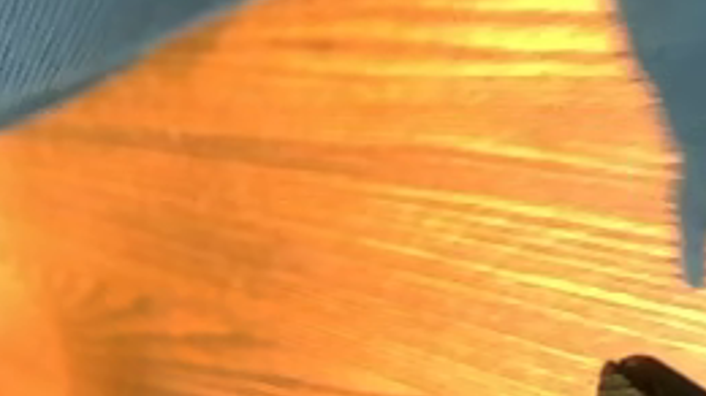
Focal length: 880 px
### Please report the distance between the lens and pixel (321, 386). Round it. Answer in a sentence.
The camera sees pixel (321, 386) at a depth of 0.35 meters.

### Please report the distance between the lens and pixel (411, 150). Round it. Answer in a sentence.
The camera sees pixel (411, 150) at a depth of 0.25 meters.

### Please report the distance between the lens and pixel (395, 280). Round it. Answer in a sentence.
The camera sees pixel (395, 280) at a depth of 0.29 meters.

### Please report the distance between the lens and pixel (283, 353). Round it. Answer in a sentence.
The camera sees pixel (283, 353) at a depth of 0.36 meters.

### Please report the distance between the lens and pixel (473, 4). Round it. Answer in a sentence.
The camera sees pixel (473, 4) at a depth of 0.21 meters.

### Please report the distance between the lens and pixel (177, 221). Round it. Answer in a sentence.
The camera sees pixel (177, 221) at a depth of 0.37 meters.

